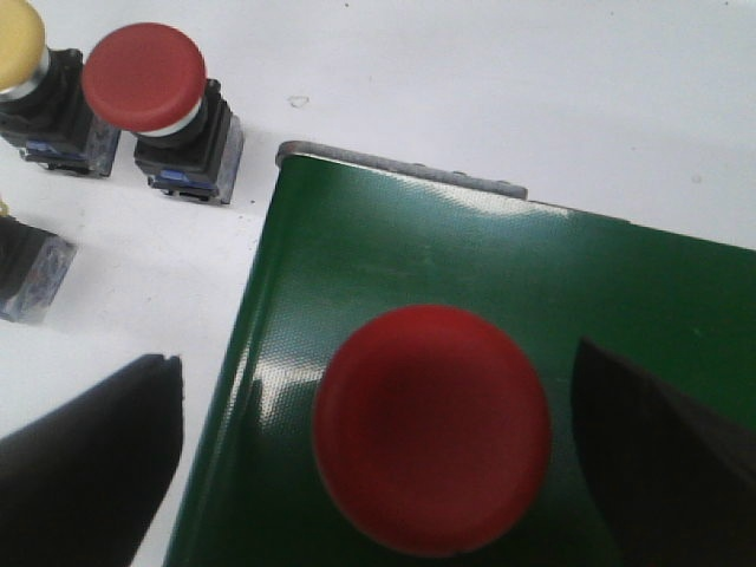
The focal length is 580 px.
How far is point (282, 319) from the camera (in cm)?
17.4
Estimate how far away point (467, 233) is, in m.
0.181
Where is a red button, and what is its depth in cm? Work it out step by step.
Pixel: (431, 431)
Edge pixels: (313, 430), (549, 430)
Size in the image = 549 - 313 = 236 px
True size ≈ 4.5 cm
Distance from the camera = focal length · true size / size in the image = 580 · 4.5 / 236 = 11.1 cm
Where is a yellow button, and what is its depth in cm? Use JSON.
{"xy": [21, 28], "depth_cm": 18.9}
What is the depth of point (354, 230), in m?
0.181
